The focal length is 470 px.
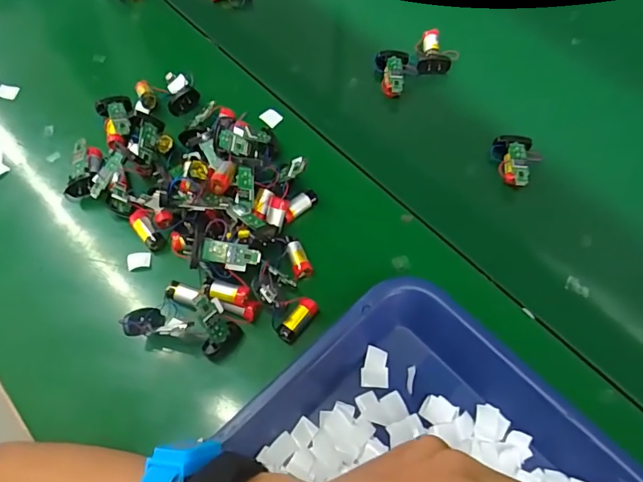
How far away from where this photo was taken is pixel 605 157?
930 mm

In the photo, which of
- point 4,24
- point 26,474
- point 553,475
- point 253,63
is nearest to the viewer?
point 26,474

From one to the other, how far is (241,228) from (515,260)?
0.903 meters

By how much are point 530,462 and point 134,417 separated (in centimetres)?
28.0

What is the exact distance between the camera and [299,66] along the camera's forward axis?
1.181 m

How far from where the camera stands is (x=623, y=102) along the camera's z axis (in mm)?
906

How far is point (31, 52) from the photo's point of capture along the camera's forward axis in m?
0.507

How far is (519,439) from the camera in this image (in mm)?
337

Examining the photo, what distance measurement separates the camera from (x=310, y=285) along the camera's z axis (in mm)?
398

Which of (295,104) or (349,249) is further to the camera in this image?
(295,104)

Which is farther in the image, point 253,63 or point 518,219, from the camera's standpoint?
point 253,63

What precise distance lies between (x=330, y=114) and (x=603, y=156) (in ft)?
2.043

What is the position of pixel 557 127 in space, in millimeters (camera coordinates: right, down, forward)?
(497, -240, 1011)

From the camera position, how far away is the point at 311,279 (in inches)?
15.82

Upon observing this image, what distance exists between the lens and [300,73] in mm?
1191

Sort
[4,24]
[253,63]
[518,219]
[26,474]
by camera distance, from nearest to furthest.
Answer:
[26,474]
[4,24]
[518,219]
[253,63]

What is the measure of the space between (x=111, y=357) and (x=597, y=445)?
0.344 m

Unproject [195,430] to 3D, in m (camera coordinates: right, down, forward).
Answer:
(-0.091, 0.137, 0.340)

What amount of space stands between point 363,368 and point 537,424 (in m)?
0.125

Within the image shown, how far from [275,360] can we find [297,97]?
3.214ft

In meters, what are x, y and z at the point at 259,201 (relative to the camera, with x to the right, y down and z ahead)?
(-0.052, -0.033, 0.397)

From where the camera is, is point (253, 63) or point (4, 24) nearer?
point (4, 24)

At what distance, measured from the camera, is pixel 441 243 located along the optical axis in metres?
0.409
